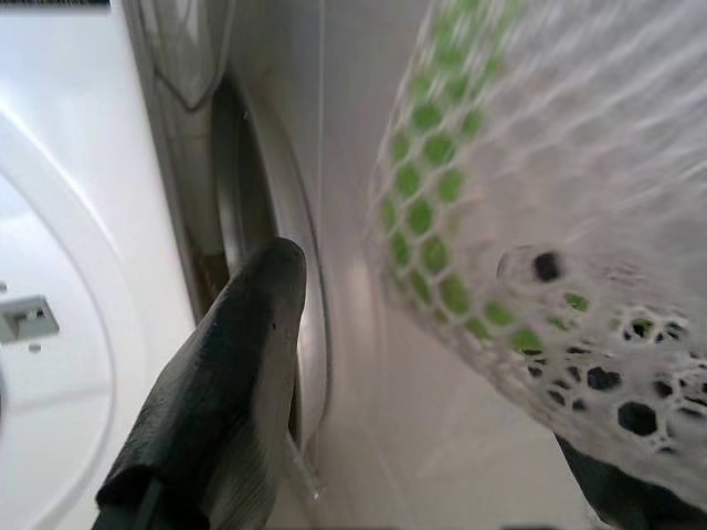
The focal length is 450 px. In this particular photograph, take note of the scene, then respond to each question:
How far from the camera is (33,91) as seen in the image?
183 mm

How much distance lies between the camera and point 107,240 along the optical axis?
230 mm

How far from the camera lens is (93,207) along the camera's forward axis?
218mm

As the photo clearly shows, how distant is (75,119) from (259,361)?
0.605ft

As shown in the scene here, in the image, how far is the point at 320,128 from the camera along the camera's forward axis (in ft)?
1.17

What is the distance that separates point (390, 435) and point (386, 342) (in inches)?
3.41

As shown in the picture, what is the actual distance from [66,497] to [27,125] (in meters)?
0.27

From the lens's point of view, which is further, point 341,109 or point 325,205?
point 325,205

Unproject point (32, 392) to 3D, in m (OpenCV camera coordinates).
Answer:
(-0.191, 0.081, 0.268)

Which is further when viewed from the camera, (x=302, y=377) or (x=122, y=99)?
(x=302, y=377)

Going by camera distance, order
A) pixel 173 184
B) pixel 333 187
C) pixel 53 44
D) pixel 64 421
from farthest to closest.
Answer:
pixel 333 187
pixel 64 421
pixel 173 184
pixel 53 44

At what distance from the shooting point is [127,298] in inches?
9.94

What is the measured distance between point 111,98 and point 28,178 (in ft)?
0.18

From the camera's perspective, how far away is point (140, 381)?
0.29m

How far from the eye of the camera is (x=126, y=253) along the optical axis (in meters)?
0.24

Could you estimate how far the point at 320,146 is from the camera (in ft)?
1.19

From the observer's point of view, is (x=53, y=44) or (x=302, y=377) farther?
(x=302, y=377)

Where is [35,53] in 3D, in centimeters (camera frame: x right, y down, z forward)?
(-12.4, -8.1, 17.6)

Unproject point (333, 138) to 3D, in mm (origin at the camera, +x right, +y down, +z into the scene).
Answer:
(-13, -92, 342)

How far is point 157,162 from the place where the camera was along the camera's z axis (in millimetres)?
219

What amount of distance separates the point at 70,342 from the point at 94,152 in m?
0.12

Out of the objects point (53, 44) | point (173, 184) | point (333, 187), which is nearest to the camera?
point (53, 44)
